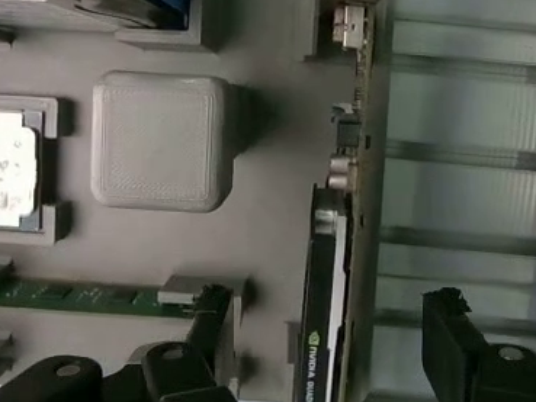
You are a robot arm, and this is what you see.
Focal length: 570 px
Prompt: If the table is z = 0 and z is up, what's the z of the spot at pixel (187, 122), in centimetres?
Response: 14.5 cm

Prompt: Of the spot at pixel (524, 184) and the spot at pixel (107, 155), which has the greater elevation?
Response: the spot at pixel (107, 155)

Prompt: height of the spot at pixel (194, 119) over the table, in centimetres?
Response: 14.5 cm

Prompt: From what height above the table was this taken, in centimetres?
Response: 26.3 cm

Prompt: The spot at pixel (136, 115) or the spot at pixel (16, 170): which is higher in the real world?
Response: the spot at pixel (136, 115)

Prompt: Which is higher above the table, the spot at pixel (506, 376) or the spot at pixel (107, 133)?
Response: the spot at pixel (506, 376)

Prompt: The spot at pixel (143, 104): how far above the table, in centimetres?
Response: 14.5 cm

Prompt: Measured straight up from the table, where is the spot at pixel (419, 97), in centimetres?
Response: 0.0 cm

